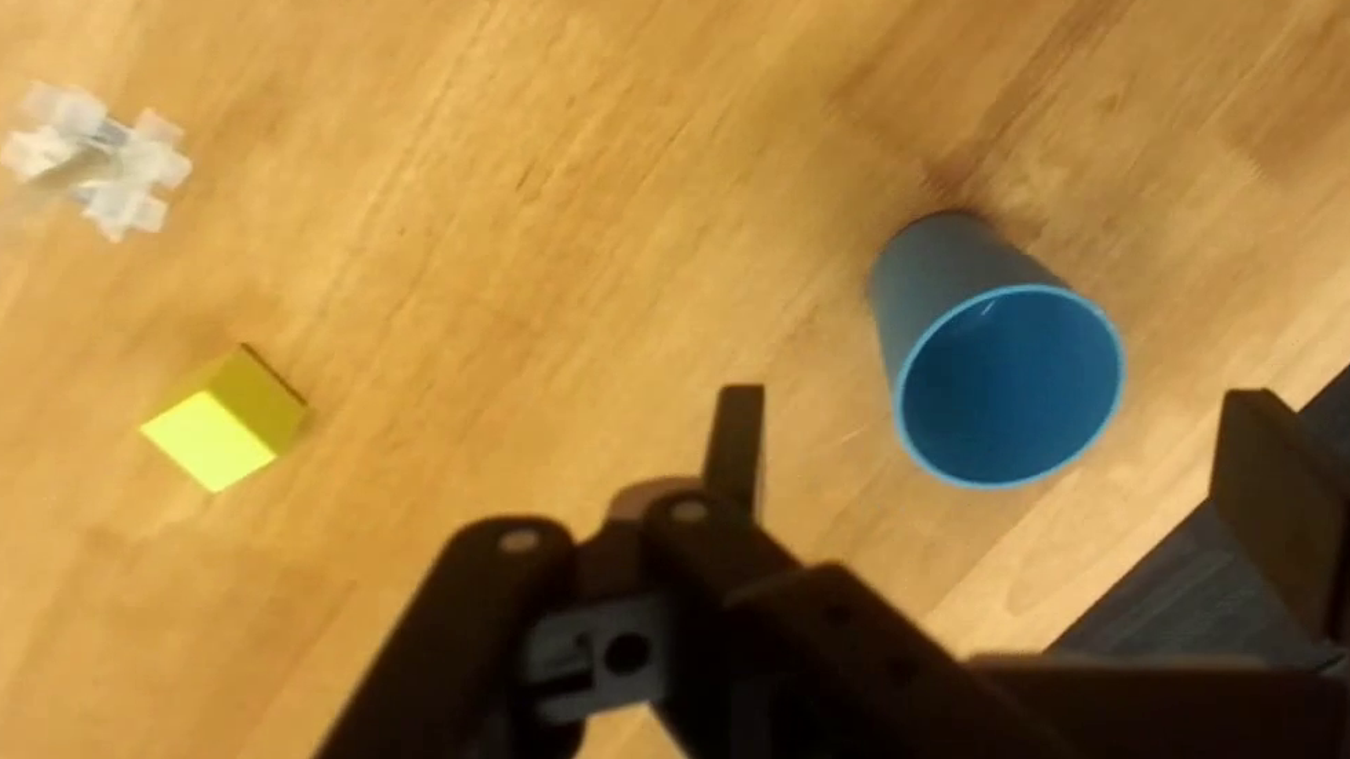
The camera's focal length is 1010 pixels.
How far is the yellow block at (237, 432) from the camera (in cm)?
34.0
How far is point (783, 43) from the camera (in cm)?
34.4
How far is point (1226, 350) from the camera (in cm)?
43.7
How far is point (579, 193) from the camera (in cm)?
35.8
